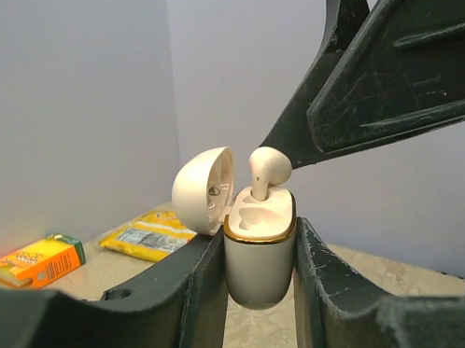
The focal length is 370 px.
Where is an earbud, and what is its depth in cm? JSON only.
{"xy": [271, 166], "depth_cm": 13.5}
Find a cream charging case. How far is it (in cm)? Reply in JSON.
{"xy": [259, 227], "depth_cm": 11.3}
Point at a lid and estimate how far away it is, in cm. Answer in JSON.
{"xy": [203, 187], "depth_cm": 10.6}
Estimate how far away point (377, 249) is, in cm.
76.1
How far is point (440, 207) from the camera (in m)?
0.68
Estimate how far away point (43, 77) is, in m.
0.62
